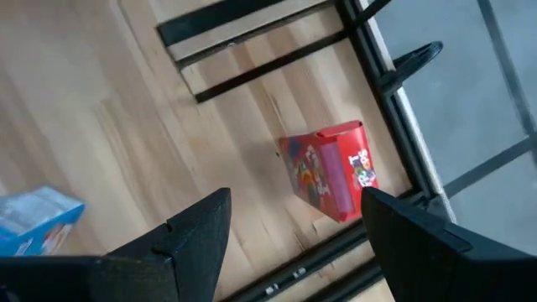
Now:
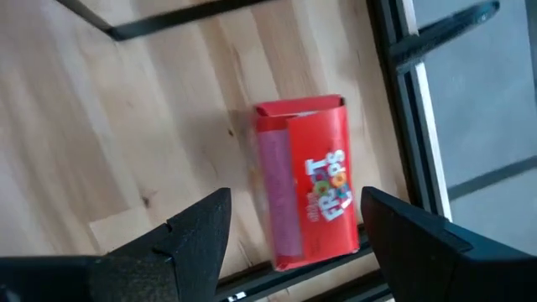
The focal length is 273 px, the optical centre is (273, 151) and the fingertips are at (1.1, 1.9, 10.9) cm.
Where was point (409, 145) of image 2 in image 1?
[403, 145]
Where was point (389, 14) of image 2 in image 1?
[372, 59]
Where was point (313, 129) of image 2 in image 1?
[349, 140]
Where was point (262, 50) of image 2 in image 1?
[291, 96]
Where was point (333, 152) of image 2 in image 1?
[361, 150]
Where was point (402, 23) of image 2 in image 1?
[382, 64]
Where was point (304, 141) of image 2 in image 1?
[346, 146]
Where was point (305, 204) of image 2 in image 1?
[351, 181]
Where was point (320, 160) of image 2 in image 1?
[355, 156]
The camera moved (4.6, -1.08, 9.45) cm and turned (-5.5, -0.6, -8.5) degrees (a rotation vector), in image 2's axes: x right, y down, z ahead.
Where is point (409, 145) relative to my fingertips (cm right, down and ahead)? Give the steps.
Match in image 1: (403, 145)
Lens distortion: small
Corrected for the turn = (403, 145) rotated by (5.5, 0.6, 8.5) degrees = (408, 138)
Parallax in y = 138 − 145 = -7 px, too small to triangulate
Depth ≈ 24.3 cm
Right of the camera = (x − centre x) × depth / focal length = (409 − 273) × 24.3 / 273 = 12.1 cm
Down from the camera = (y − centre y) × depth / focal length = (145 − 151) × 24.3 / 273 = -0.5 cm
From the fingertips = (right, down, depth) − fingertips = (12.1, -0.5, 24.3) − (1.1, 1.9, 10.9) = (11.0, -2.4, 13.4) cm
Is that point where the fingertips would close? no
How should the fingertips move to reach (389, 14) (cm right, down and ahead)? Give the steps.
Match in image 1: (372, 59)
Lens distortion: small
Corrected for the turn = (372, 59) rotated by (5.5, 0.6, 8.5) degrees = (394, 45)
Parallax in y = 45 − 14 = 31 px
Pixels from centre = 45 − 151 = -106 px
Depth = (focal length × move down − pixels from centre × move ahead) / parallax = (273 × (-1.08) − (-106) × 9.45) / 31 = (-294.84 − (-1001.7)) / 31 = 706.86 / 31 = 22.8 cm
Right of the camera ≈ 9.8 cm
Down from the camera ≈ -11.7 cm
From the fingertips = (right, down, depth) − fingertips = (9.8, -11.7, 22.8) − (1.1, 1.9, 10.9) = (8.7, -13.6, 11.9) cm
Is that point where the fingertips would close? no
